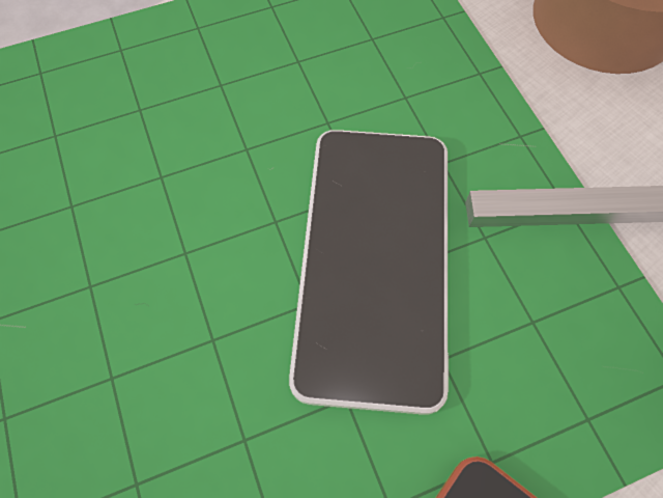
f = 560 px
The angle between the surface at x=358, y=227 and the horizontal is 0°.
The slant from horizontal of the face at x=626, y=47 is 90°.
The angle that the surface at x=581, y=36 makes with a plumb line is 0°.
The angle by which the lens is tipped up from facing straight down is 25°.
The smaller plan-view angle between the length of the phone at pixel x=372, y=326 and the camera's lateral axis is 85°.
